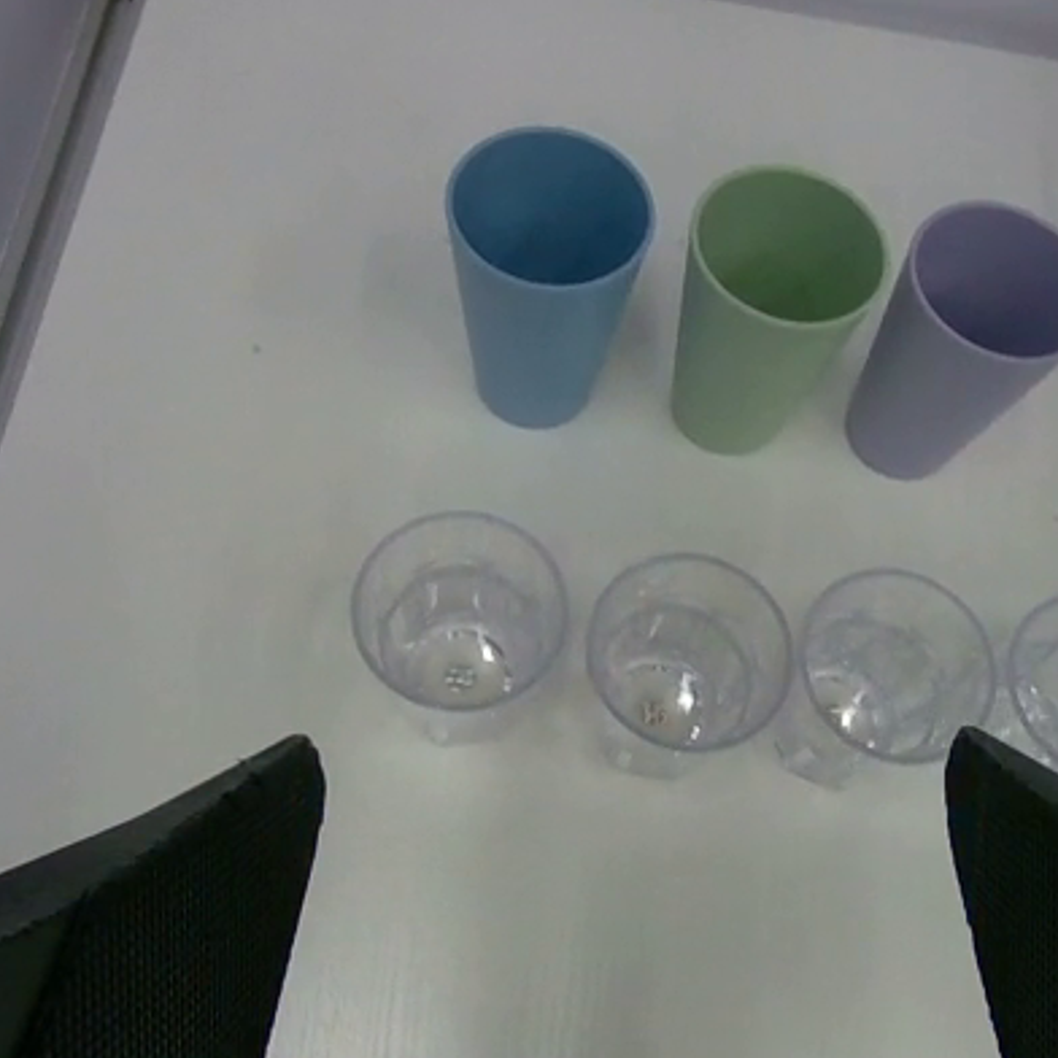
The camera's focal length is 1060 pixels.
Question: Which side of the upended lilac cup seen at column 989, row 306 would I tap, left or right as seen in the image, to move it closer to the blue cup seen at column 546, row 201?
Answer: Right.

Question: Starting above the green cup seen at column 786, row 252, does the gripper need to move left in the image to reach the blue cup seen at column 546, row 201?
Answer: Yes.

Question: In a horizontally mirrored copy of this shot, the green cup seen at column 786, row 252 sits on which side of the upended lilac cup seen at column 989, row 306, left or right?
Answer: Right.

